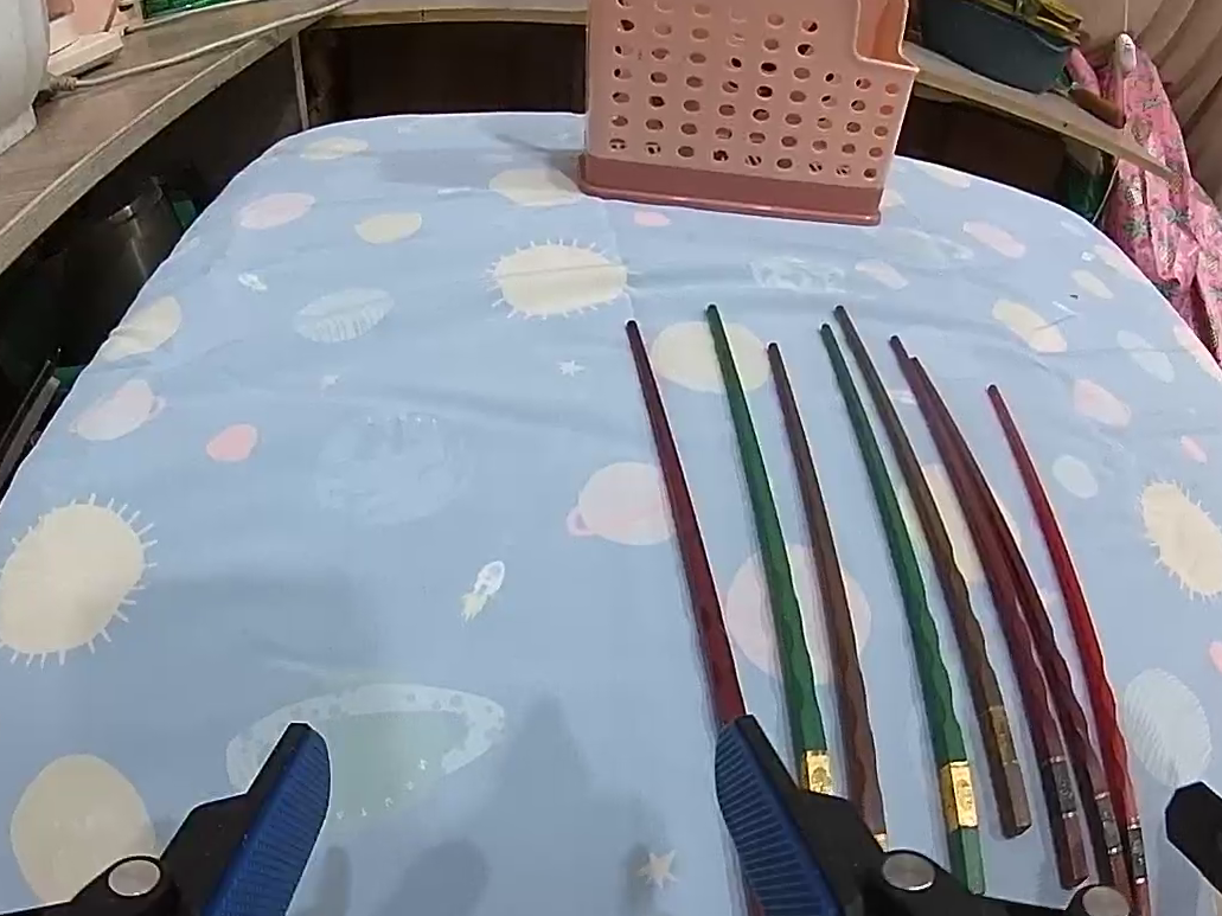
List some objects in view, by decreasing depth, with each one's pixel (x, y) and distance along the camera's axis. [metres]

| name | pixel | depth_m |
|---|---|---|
| brown chopstick | [991, 537] | 0.222 |
| green chopstick | [808, 735] | 0.181 |
| green chopstick | [948, 744] | 0.175 |
| brown chopstick | [863, 788] | 0.171 |
| brown chopstick | [1010, 798] | 0.163 |

